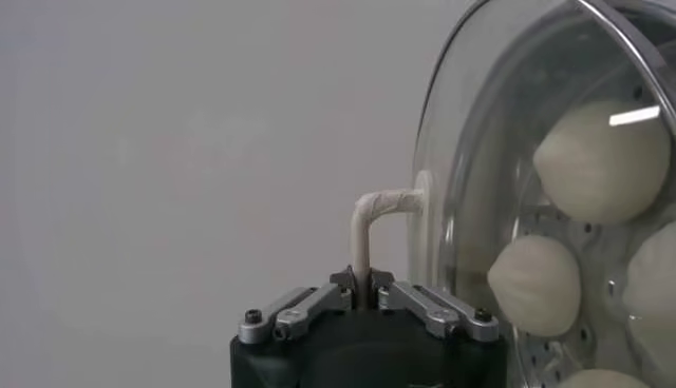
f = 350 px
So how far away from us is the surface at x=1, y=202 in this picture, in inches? Around 19.4 inches.
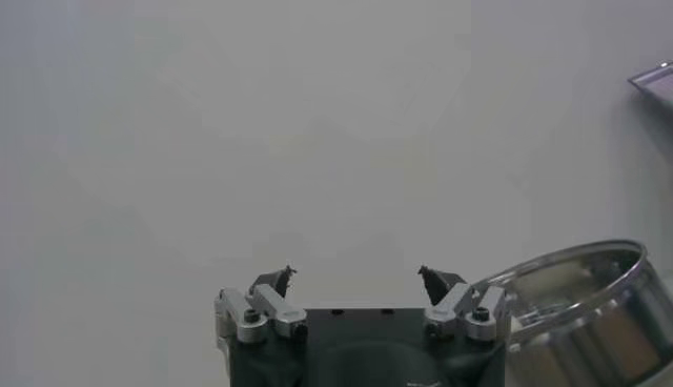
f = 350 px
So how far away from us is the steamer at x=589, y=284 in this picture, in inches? Around 19.1 inches.
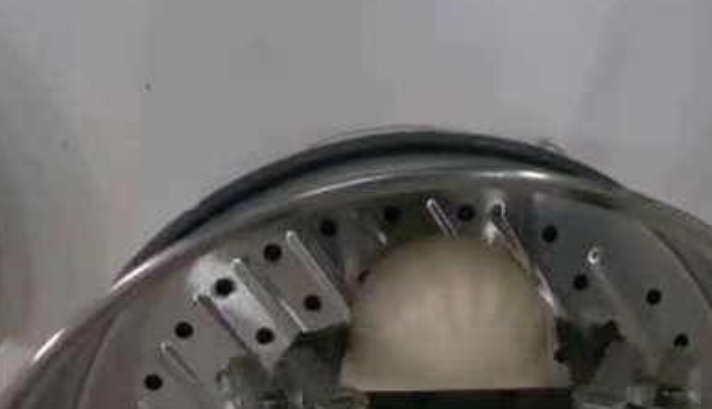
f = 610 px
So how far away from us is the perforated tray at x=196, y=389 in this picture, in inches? Around 9.8 inches.
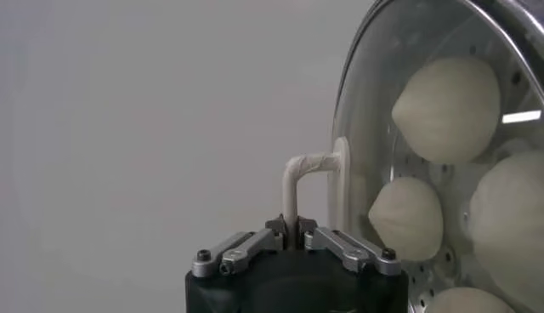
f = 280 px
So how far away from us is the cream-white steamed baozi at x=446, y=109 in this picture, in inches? Around 7.6 inches.
